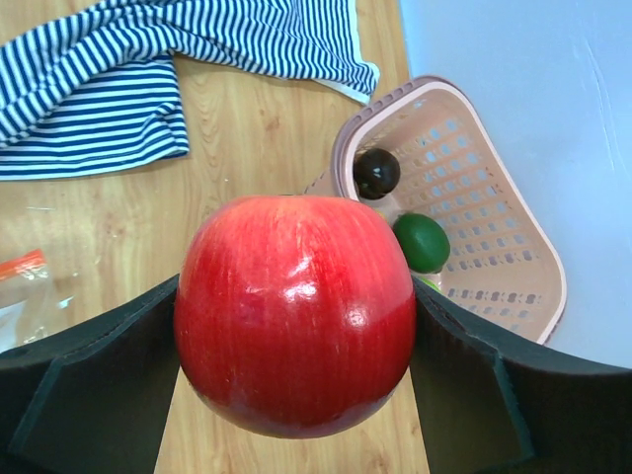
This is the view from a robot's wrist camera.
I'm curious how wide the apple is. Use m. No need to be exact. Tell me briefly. About 0.07 m.
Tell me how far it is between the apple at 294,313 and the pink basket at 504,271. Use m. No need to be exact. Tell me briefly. Looks like 0.45 m.
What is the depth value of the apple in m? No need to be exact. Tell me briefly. Estimated at 0.09 m.
